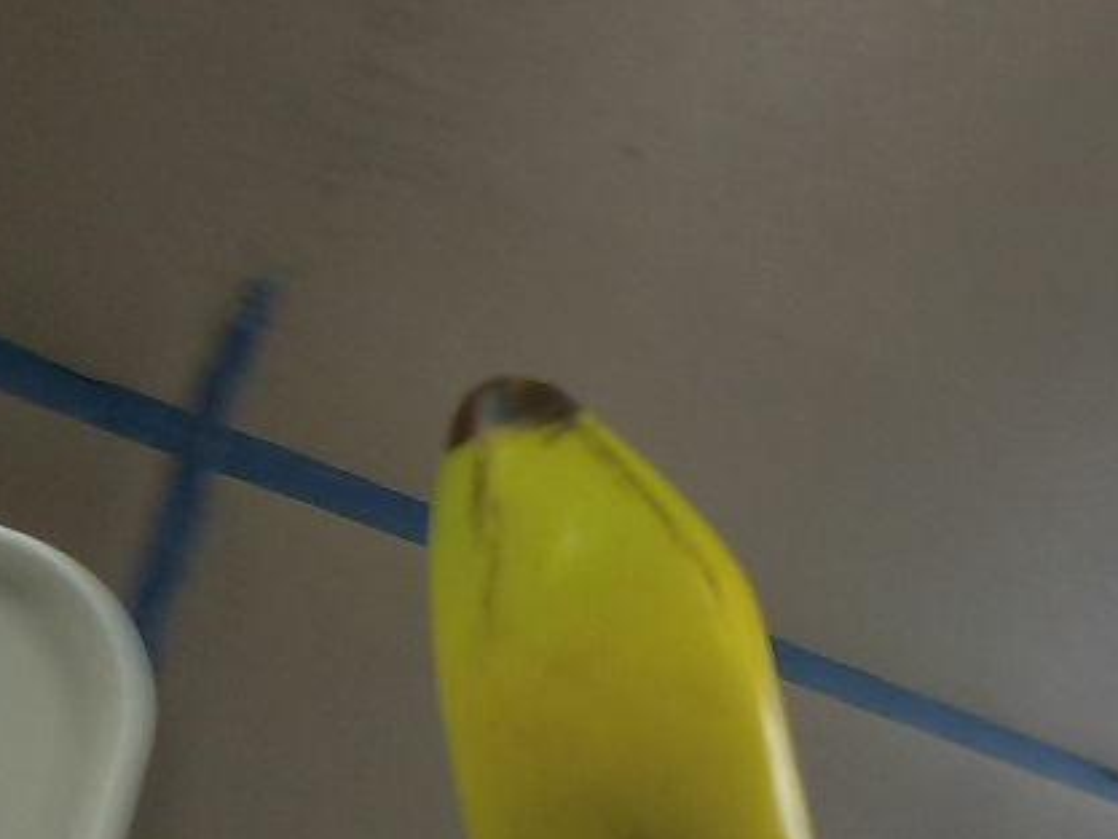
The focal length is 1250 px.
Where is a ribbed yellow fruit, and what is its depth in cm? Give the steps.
Position in the image: (607, 687)
Edge pixels: (465, 811), (787, 740)
Apparent size = sqrt((787 - 465)^2 + (811 - 740)^2) = 330 px
Physical size: about 3.0 cm
Distance = focal length * physical size / apparent size = 1250 * 3.0 / 330 = 11.4 cm
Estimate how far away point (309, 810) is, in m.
0.277
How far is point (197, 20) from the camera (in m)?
0.271
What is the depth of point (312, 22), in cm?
28.3
